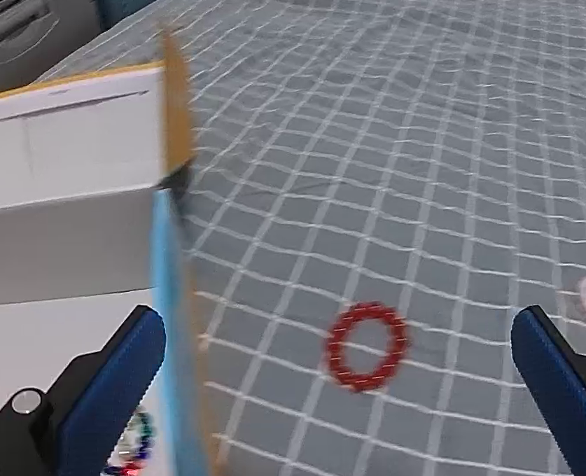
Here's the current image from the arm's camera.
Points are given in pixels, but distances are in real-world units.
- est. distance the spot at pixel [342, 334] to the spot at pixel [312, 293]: 4.7 centimeters
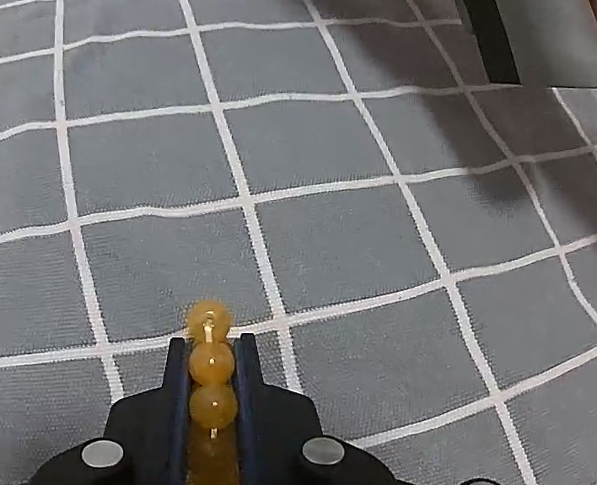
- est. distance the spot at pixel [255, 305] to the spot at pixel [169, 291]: 2.2 centimeters
